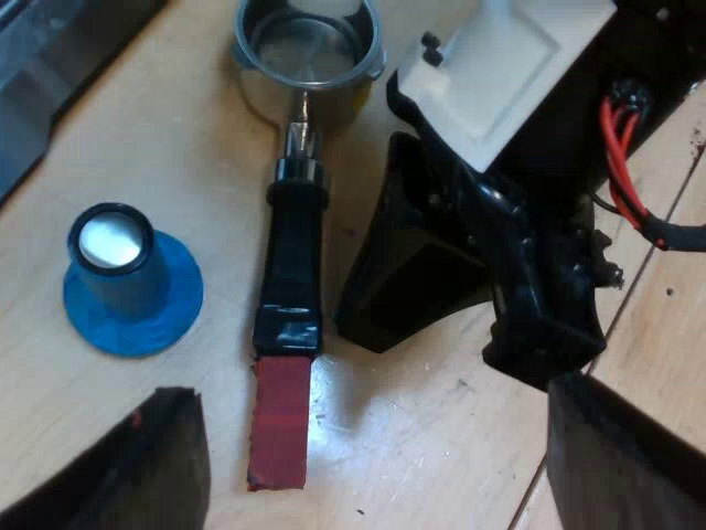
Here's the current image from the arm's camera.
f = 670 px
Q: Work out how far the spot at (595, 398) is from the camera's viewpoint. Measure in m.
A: Maybe 0.104 m.
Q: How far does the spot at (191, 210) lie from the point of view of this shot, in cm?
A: Roughly 28.3 cm from the viewpoint.
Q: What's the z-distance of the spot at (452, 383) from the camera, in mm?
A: About 286 mm from the camera.
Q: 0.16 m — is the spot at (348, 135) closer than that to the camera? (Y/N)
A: N.
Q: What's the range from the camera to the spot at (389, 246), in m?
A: Around 0.203 m.
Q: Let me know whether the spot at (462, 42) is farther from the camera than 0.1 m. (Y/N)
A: Y.
